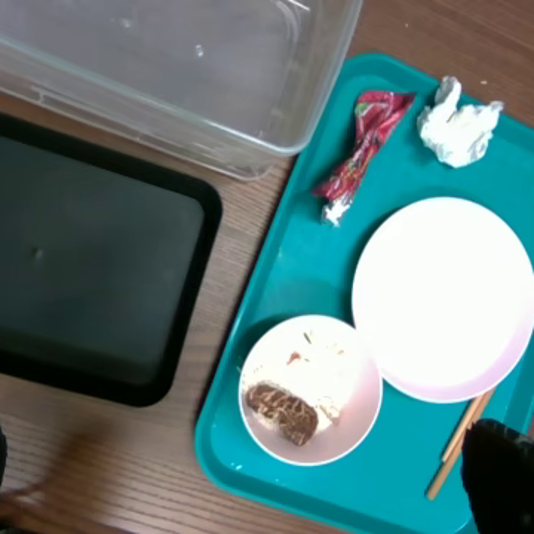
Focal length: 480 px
1. Where is the bowl at (x=309, y=358) left-right relative to the gripper fingers, and how far? A rough figure will do.
Right: 64 millimetres
2. Which way must you shift to be aligned with the plate at (x=444, y=282): left or right?
Right
3. Is the white tissue at (x=457, y=128) positioned to the left or right of the gripper in this frame?
Right
